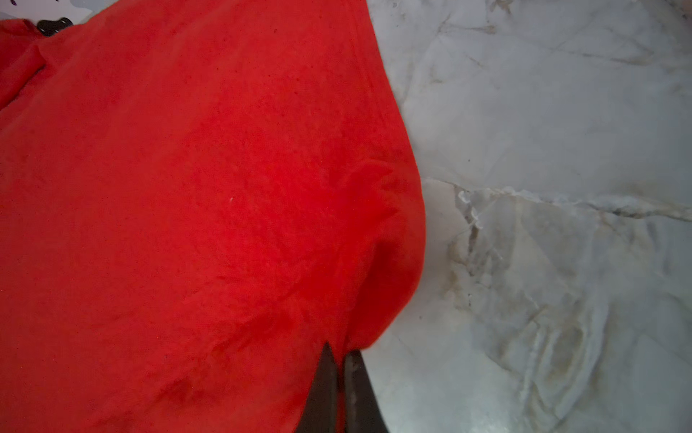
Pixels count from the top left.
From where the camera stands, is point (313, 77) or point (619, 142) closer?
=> Point (619, 142).
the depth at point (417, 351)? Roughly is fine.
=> 14 cm.
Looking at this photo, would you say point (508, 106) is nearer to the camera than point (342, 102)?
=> Yes.
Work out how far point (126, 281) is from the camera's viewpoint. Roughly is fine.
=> 20 cm.
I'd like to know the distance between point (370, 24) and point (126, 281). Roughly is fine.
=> 28 cm.
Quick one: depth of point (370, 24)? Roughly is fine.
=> 20 cm.
